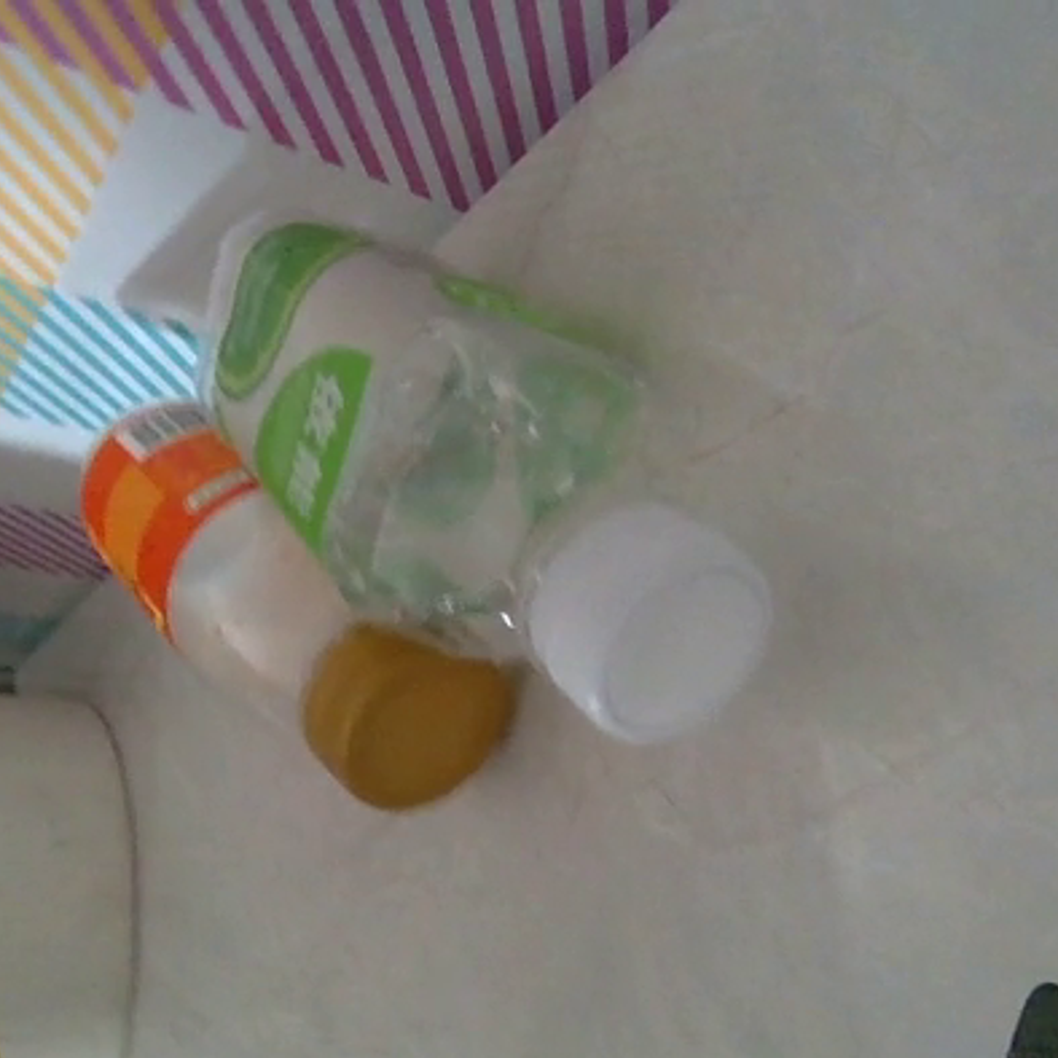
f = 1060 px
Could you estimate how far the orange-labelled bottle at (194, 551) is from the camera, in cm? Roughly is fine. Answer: Approx. 25 centimetres
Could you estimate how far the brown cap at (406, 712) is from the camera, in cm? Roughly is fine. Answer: Approx. 21 centimetres
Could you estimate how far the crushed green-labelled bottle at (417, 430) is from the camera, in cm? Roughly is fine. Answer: Approx. 18 centimetres
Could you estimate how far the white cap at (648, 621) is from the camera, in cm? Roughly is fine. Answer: Approx. 14 centimetres
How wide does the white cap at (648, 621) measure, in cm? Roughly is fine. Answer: Approx. 3 centimetres
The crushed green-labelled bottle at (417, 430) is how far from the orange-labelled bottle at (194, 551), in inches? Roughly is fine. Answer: Approx. 4 inches
